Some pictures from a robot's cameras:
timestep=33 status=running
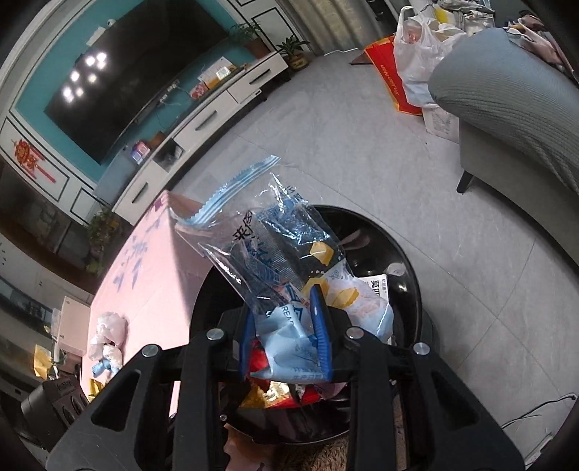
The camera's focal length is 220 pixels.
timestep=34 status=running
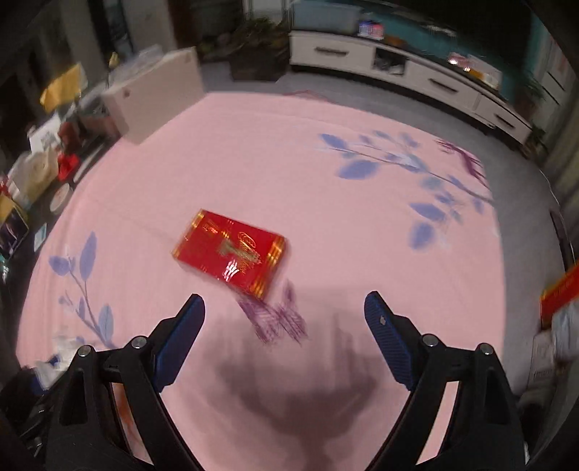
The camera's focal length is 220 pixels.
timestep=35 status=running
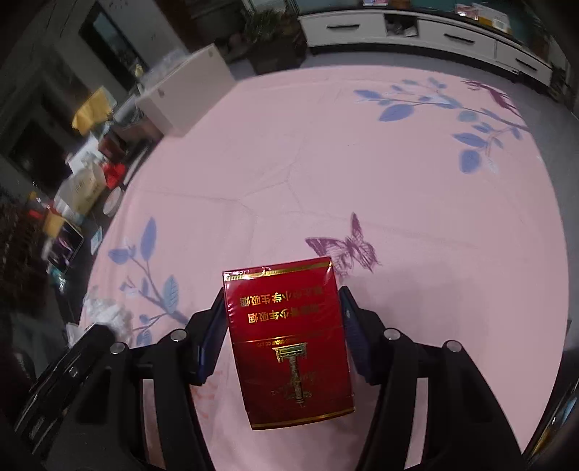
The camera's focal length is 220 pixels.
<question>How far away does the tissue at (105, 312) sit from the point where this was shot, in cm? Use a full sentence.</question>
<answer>In this image, the depth of the tissue at (105, 312) is roughly 24.1 cm.</answer>
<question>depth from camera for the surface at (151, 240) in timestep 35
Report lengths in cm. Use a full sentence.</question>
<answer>The surface at (151, 240) in timestep 35 appears at a camera distance of 26.5 cm.</answer>
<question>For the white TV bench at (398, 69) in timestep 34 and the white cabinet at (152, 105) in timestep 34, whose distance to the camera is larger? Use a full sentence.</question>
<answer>Comparing the white TV bench at (398, 69) in timestep 34 with the white cabinet at (152, 105) in timestep 34, the object at greater depth is the white TV bench.</answer>
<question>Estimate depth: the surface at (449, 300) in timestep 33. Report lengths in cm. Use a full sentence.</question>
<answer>The distance from the camera to the surface at (449, 300) in timestep 33 is 42.0 cm.</answer>
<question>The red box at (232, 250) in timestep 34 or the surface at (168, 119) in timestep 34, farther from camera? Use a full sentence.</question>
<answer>Of the red box at (232, 250) in timestep 34 and the surface at (168, 119) in timestep 34, the more remote from the camera is the surface at (168, 119) in timestep 34.</answer>
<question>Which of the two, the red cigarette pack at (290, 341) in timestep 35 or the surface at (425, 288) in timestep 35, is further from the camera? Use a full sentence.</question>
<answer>Checking the red cigarette pack at (290, 341) in timestep 35 against the surface at (425, 288) in timestep 35, the farther from the camera turns out to be the surface at (425, 288) in timestep 35.</answer>
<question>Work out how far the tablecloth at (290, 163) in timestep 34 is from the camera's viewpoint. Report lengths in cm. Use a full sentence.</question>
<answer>In camera coordinates, the tablecloth at (290, 163) in timestep 34 has a depth of 26.6 cm.</answer>
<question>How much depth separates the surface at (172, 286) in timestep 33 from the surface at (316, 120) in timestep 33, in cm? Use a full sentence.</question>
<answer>Subtracting the depth of the surface at (172, 286) in timestep 33 from that of the surface at (316, 120) in timestep 33 gives 83.0 cm.</answer>
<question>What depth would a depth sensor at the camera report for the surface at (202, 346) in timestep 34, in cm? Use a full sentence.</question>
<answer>By my estimate, the surface at (202, 346) in timestep 34 is 16.4 cm from the camera.</answer>
